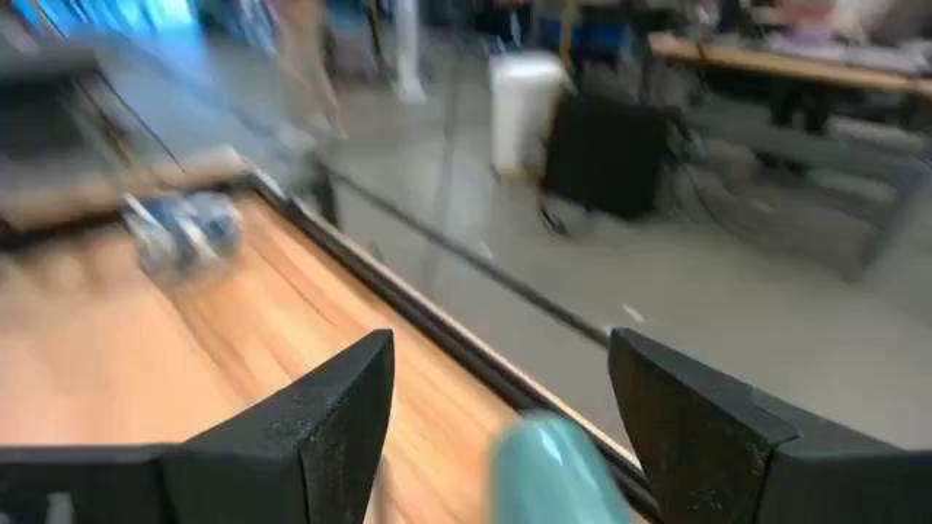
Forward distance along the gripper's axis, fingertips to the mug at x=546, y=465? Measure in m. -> Roughly 0.138 meters
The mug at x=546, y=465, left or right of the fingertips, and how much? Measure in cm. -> Right 4.3 centimeters
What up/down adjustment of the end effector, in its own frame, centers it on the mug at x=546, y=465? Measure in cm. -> Down 16.7 centimeters
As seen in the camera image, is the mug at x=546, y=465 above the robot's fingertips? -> No
